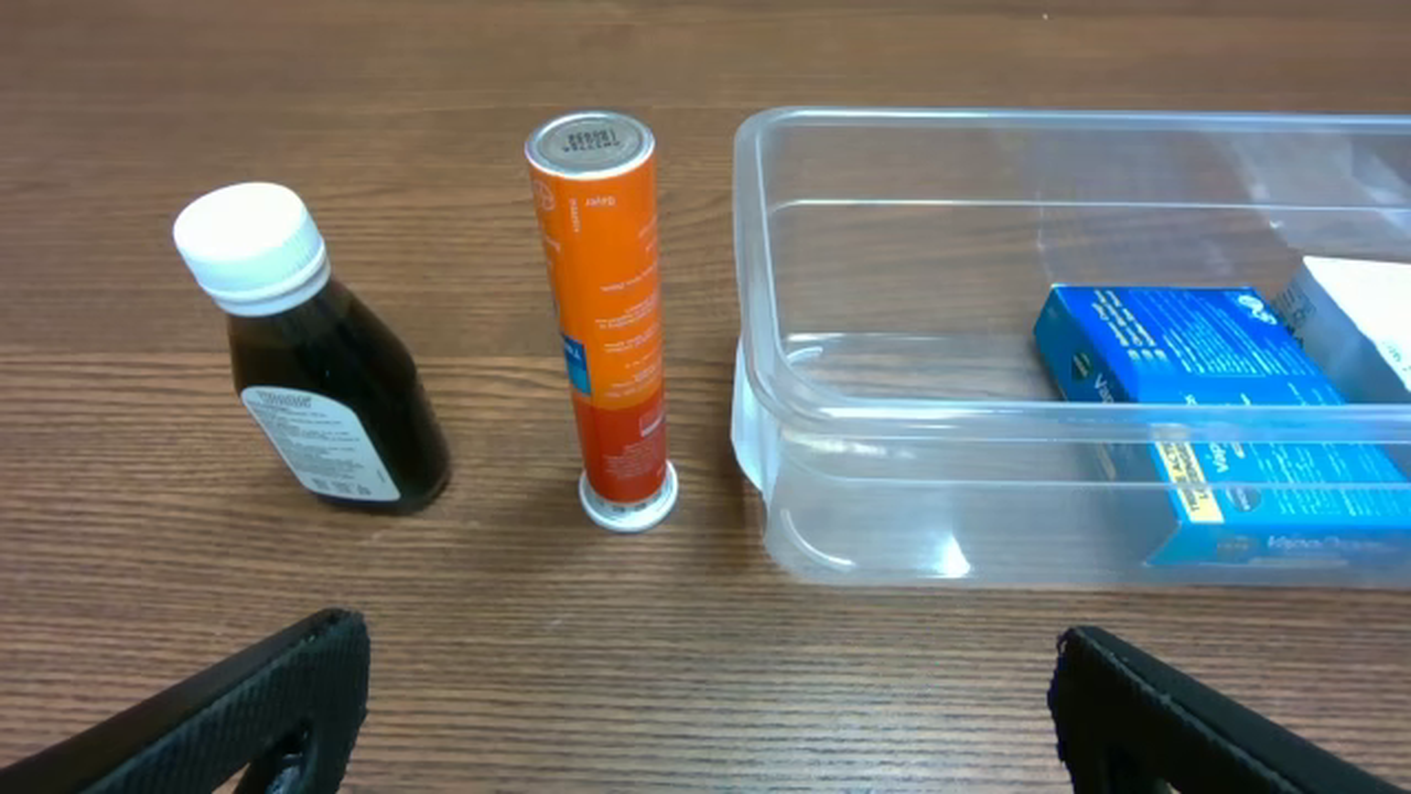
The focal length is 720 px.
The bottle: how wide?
roughly 0.04 m
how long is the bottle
roughly 0.11 m
